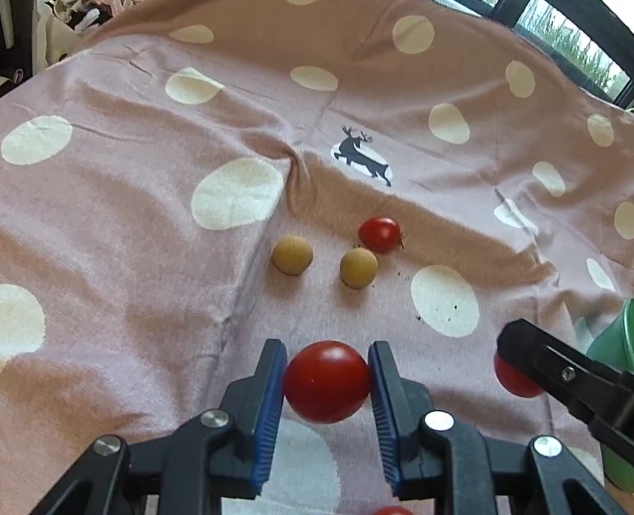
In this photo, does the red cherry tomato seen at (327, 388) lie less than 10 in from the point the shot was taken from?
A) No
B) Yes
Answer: B
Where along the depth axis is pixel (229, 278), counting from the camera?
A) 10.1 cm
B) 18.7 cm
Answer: B
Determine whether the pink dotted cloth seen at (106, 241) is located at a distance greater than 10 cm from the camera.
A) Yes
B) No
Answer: A
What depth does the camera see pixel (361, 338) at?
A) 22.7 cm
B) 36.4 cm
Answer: A
